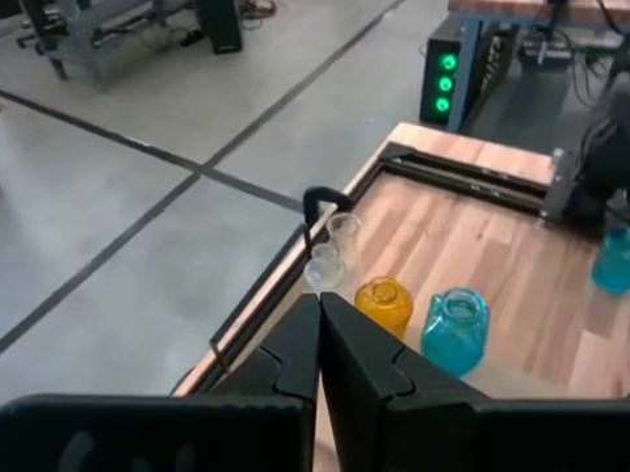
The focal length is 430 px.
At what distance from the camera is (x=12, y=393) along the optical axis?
1507 mm

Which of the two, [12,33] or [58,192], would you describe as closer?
[58,192]

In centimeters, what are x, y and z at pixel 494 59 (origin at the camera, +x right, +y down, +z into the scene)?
(99.5, -98.5, 244.3)

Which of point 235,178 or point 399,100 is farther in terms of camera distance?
point 399,100

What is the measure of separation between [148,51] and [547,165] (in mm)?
3665

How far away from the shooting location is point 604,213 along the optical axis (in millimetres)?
733

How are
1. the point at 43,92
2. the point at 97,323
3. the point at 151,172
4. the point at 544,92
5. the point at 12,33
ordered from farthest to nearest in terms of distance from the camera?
the point at 12,33
the point at 43,92
the point at 544,92
the point at 151,172
the point at 97,323

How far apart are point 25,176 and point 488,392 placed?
2.843 m

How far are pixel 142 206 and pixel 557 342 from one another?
6.755 feet

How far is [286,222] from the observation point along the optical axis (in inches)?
81.34

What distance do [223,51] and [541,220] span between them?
3.353 m

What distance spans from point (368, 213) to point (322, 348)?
29.83 inches

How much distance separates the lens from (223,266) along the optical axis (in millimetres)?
1892

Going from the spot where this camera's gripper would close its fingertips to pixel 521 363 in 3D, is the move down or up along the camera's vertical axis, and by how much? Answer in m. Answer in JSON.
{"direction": "down", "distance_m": 0.157}

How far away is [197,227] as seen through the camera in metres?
2.076

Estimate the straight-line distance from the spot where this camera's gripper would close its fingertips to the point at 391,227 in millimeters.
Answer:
706

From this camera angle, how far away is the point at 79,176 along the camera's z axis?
2.444 meters

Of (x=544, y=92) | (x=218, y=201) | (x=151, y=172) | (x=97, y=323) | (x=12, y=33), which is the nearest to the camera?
(x=97, y=323)

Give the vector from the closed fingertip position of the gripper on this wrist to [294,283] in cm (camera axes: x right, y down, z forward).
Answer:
(-3.7, 6.1, 61.1)

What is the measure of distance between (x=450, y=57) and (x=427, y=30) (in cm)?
152.6

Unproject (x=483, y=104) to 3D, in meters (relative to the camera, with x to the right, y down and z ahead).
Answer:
(0.986, -0.776, 2.573)

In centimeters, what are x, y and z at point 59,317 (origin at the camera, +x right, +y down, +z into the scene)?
(-109.9, 35.3, 173.9)

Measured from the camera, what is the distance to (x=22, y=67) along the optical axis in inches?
143.34

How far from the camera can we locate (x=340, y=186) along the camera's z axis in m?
2.223

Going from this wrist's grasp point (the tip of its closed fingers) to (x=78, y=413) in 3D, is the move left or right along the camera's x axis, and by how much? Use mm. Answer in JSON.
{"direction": "left", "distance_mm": 21}

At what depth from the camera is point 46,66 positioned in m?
3.595

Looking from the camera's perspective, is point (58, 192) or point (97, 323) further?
point (58, 192)
